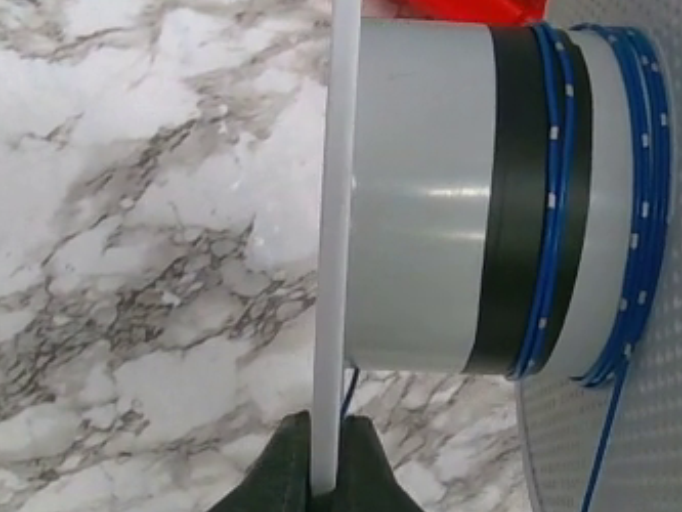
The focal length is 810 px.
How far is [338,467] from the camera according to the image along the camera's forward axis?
4.39 inches

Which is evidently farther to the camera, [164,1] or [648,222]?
[164,1]

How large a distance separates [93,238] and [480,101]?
24.8cm

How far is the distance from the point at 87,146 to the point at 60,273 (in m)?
0.058

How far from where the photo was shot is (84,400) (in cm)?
35.2

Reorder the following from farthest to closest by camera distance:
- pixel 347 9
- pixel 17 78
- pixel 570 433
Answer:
pixel 17 78 → pixel 570 433 → pixel 347 9

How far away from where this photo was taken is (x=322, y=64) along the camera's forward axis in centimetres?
42.4

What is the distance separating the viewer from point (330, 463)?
0.109 meters

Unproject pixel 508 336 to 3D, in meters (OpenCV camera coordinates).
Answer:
(0.035, 0.017, 0.166)

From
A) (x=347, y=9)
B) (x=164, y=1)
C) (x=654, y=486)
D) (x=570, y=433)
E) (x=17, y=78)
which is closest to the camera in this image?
(x=347, y=9)

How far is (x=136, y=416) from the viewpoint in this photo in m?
0.360

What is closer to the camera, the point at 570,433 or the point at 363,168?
the point at 363,168

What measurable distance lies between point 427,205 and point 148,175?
0.248 m

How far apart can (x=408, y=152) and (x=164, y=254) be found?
24.2 centimetres

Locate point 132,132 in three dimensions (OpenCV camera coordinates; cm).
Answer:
(-9.5, -5.6, 37.7)

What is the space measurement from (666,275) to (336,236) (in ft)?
0.258

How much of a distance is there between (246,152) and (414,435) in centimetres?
16.9

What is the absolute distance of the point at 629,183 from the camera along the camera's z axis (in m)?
0.156

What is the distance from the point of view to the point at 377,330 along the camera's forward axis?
0.164 metres

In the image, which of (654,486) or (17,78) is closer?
(654,486)

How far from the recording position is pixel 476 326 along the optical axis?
164 millimetres

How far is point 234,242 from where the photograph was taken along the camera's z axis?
1.282 ft

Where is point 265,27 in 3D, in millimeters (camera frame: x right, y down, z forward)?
(-37, -113, 412)
